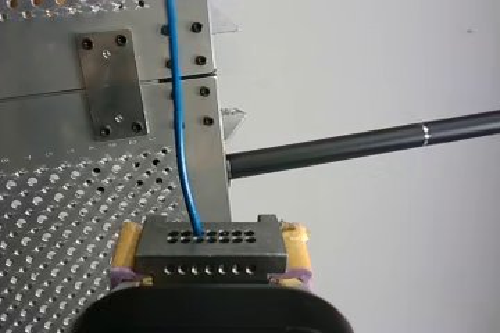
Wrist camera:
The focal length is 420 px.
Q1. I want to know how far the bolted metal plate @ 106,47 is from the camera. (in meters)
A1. 0.38 meters.

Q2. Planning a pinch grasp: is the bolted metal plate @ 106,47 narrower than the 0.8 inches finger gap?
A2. No.

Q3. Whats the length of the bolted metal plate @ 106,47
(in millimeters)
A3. 97 millimeters.

